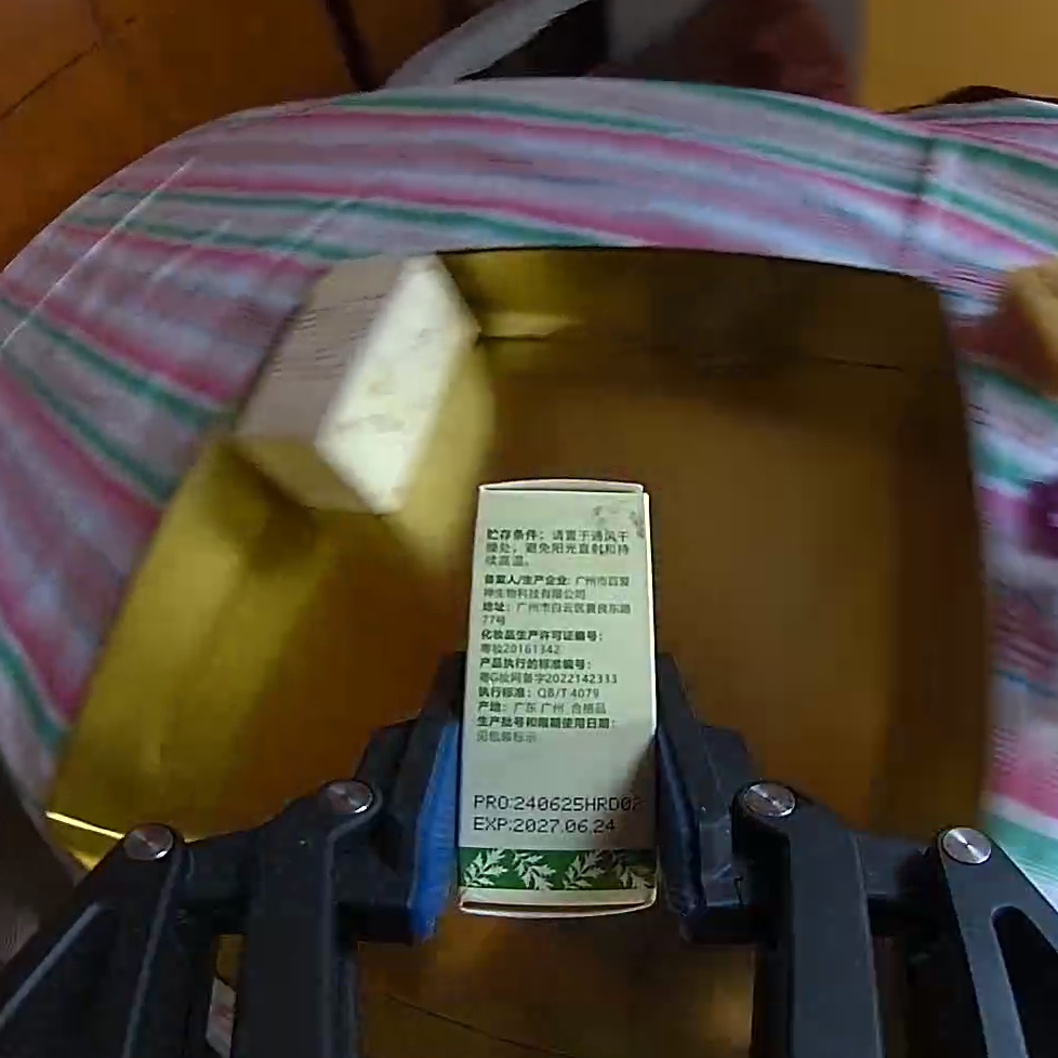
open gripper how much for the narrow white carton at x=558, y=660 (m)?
Somewhere near 0.03 metres.
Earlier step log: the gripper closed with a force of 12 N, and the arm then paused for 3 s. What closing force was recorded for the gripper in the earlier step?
12 N
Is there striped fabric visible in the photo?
Yes, striped fabric is visible in the photo.
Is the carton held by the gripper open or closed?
The carton held by the gripper is closed.
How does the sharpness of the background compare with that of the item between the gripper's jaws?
The background is blurrier.
